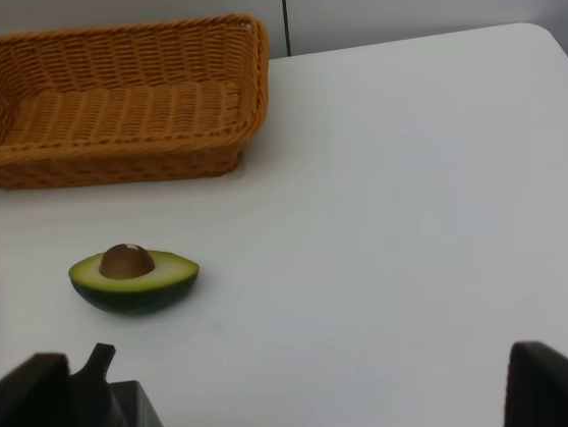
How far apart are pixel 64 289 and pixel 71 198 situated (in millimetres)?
105

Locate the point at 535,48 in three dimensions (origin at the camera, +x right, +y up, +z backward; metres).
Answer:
(0.258, 0.169, -0.646)

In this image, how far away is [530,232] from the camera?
1.572ft

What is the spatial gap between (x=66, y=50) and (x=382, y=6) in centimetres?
33.1

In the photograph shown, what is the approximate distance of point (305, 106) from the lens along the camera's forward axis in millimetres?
616

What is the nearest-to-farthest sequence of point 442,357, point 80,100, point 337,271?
1. point 442,357
2. point 337,271
3. point 80,100

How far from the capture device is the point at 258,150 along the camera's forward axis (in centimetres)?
57.6

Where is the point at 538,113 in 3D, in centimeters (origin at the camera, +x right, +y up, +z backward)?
(23.3, 9.1, -57.6)

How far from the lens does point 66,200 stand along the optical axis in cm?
55.2

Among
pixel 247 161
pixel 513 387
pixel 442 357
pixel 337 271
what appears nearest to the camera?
pixel 513 387

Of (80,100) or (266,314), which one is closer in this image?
(266,314)

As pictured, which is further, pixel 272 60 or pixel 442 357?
pixel 272 60

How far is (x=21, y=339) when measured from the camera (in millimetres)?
451

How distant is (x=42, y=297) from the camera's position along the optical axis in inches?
18.80

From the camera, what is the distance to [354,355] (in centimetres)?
41.8

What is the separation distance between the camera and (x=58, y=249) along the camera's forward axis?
20.14 inches

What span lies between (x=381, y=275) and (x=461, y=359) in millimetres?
85

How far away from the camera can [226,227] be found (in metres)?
0.511

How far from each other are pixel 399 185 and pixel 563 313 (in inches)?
6.44

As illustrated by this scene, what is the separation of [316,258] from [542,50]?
1.153 feet

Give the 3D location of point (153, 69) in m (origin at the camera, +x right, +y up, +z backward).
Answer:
(-0.135, 0.148, -0.635)

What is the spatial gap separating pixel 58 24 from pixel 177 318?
38.5cm

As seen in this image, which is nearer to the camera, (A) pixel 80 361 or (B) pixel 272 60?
(A) pixel 80 361
